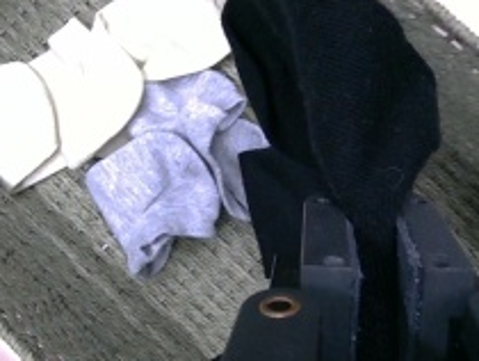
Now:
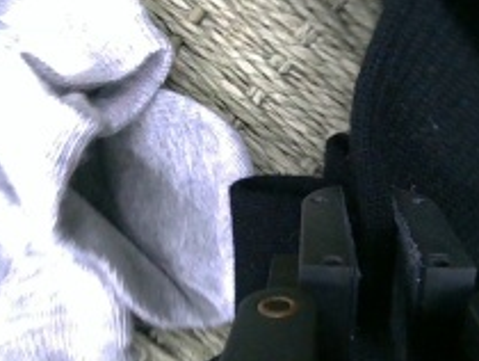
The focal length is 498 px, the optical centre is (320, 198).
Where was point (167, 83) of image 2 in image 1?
[241, 115]
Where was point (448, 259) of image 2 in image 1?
on the gripper
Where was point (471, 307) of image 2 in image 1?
on the gripper
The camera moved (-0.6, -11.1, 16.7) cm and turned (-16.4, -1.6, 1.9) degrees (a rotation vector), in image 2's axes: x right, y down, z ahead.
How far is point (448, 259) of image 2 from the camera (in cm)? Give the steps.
Match in image 1: it moves with the camera, so can't triangulate
Estimated depth ≈ 7.5 cm
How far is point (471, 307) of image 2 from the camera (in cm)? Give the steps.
Match in image 1: it moves with the camera, so can't triangulate
Estimated depth ≈ 7.1 cm
